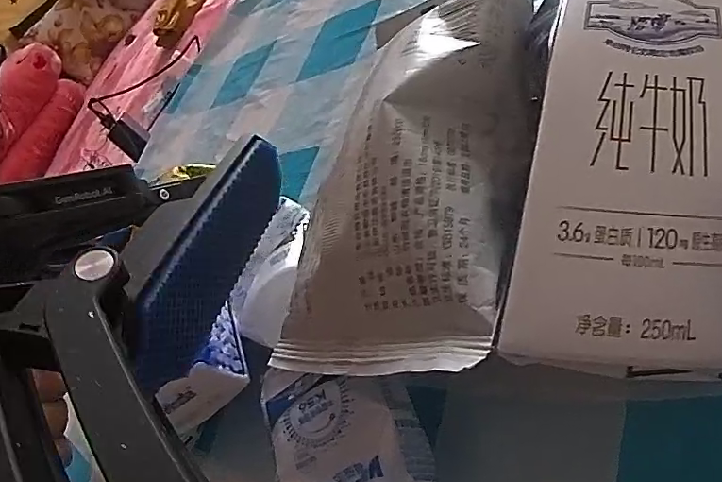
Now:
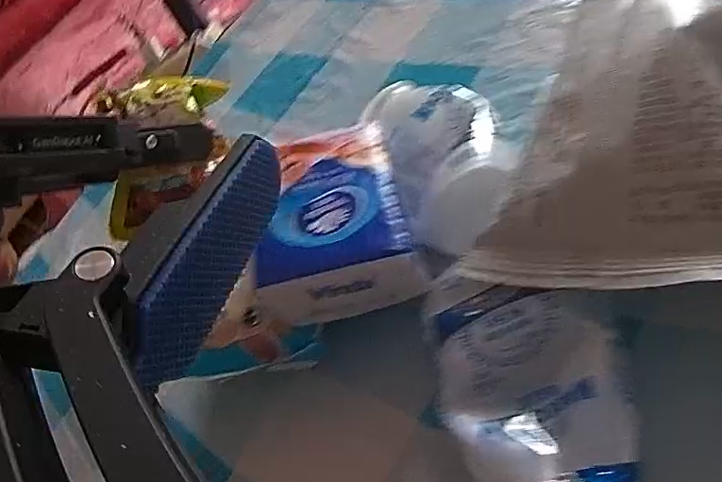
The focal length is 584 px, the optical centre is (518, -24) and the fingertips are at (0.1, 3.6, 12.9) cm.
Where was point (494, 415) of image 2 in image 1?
out of view
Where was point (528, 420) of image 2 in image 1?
out of view
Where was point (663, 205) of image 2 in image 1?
[383, 292]
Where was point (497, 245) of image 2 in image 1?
[291, 336]
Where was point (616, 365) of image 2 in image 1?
[406, 444]
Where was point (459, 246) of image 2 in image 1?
[272, 338]
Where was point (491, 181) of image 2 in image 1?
[290, 274]
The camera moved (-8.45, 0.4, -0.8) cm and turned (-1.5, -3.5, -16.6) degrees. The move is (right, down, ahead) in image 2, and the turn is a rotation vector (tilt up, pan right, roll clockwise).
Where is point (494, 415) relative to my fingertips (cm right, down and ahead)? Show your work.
Match in image 1: out of view, so can't triangulate
Depth ≈ 12.4 cm
Right of the camera ≈ -0.6 cm
Down from the camera ≈ 11.8 cm
Offset = (right, down, depth) - fingertips = (-0.6, 11.8, 12.4) - (0.1, 3.6, 12.9) = (-0.7, 8.2, -0.5) cm
If I closed now, would that point be between the fingertips? no
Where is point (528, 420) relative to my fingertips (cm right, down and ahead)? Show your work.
Match in image 1: out of view, so can't triangulate
Depth ≈ 12.1 cm
Right of the camera ≈ 0.3 cm
Down from the camera ≈ 11.7 cm
Offset = (right, down, depth) - fingertips = (0.3, 11.7, 12.1) - (0.1, 3.6, 12.9) = (0.2, 8.1, -0.8) cm
If I closed now, would that point be between the fingertips? no
